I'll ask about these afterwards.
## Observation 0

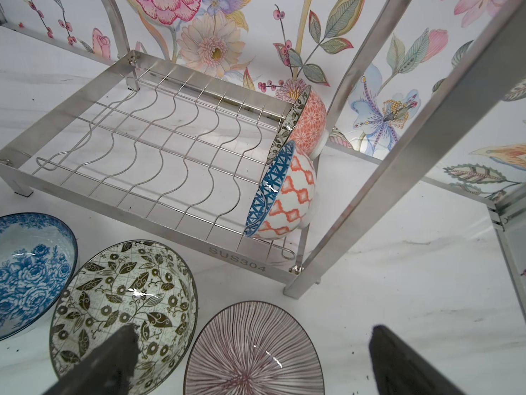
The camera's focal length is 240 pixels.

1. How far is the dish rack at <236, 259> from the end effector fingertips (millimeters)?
~167mm
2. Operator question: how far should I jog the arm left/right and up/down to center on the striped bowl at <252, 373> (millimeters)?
Right 3mm, then down 155mm
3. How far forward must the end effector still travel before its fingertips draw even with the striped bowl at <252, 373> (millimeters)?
~74mm
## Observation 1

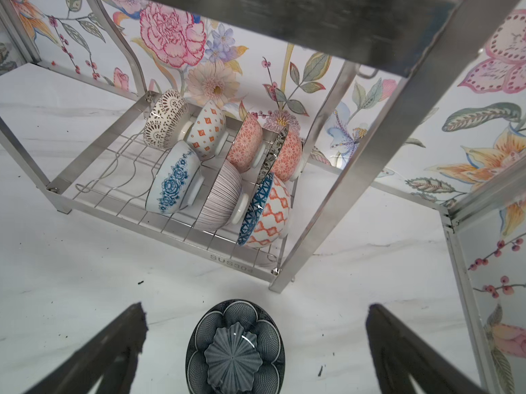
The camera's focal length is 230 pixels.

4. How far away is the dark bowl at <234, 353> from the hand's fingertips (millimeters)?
~256mm
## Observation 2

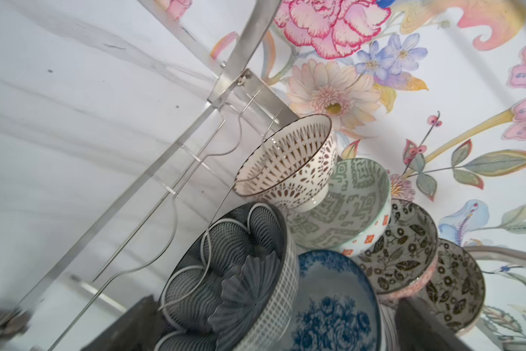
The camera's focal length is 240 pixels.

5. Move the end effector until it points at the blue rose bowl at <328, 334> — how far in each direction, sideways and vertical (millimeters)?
Right 47mm, then down 120mm
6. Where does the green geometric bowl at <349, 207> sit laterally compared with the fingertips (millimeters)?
Right 94mm
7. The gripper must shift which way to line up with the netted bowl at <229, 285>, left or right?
Left
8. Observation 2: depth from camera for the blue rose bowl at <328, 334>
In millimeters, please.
~205mm
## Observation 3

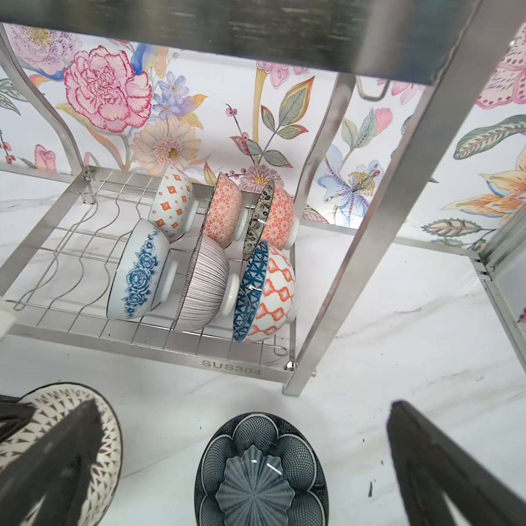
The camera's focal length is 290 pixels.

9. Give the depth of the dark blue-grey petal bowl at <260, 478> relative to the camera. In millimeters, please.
~288mm
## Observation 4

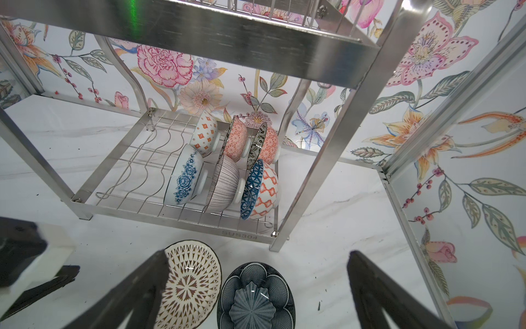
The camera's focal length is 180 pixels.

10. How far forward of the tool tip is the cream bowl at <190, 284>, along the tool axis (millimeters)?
~123mm
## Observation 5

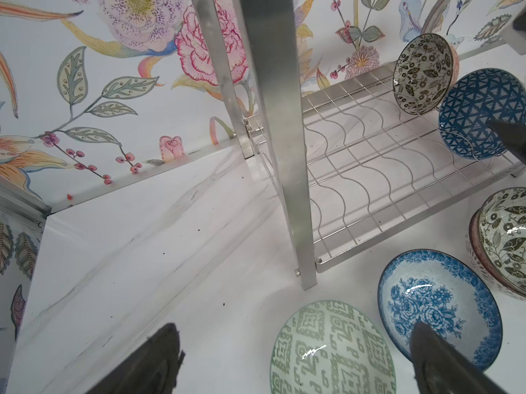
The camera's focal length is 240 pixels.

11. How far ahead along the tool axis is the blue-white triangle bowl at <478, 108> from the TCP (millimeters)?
~304mm
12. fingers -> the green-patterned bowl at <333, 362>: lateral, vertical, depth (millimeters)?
Right 47mm, then down 188mm, then forward 104mm
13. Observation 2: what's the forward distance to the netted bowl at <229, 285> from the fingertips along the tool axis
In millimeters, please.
~76mm
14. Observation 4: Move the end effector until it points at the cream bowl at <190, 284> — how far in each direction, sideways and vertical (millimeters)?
Left 107mm, then down 232mm
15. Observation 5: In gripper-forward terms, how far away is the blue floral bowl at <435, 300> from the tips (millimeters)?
~145mm
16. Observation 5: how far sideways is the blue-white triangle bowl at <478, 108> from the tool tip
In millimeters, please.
Right 276mm
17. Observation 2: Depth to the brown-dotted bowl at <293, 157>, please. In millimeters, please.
~288mm
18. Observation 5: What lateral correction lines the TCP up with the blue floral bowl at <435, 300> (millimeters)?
Right 175mm
